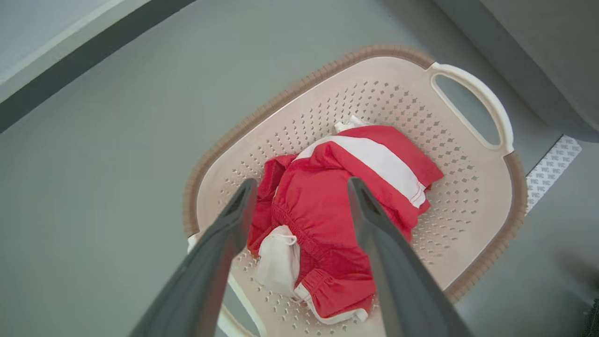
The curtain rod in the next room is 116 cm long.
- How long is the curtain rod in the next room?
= The curtain rod is 116 cm long.
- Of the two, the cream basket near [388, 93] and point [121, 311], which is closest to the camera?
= cream basket near [388, 93]
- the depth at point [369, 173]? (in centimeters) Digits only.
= 27.1
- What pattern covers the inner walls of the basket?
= Rows of small holes
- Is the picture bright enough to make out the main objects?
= Yes, the lighting is soft and even enough to see them clearly.
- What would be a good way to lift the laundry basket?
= Hold it by its handles
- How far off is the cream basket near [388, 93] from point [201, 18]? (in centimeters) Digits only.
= 35.4
